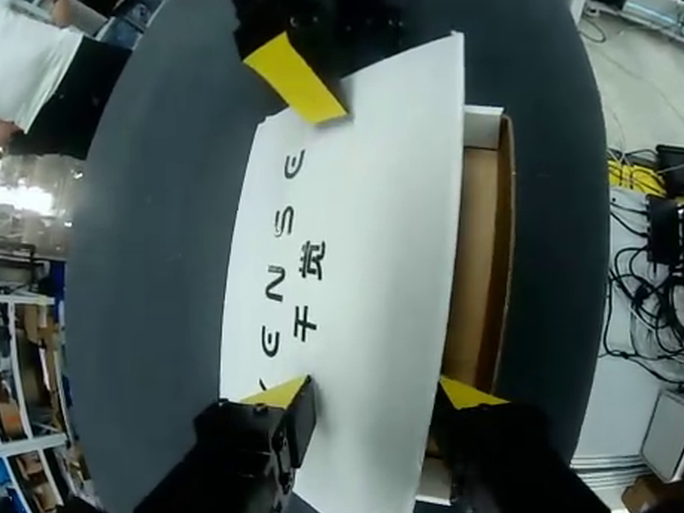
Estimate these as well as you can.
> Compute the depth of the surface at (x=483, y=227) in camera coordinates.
15.9 centimeters, roughly.
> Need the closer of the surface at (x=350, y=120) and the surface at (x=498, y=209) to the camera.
The surface at (x=350, y=120), it seems.
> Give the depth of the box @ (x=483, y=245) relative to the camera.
15.8 centimeters, roughly.
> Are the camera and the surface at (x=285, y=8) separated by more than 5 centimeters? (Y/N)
Y
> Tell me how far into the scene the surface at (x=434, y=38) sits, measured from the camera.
It's 19.4 centimeters away.
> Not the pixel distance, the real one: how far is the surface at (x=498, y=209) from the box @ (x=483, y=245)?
Roughly 2.1 centimeters in a straight line.
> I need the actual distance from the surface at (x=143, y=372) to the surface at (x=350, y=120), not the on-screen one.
Around 32.4 centimeters.
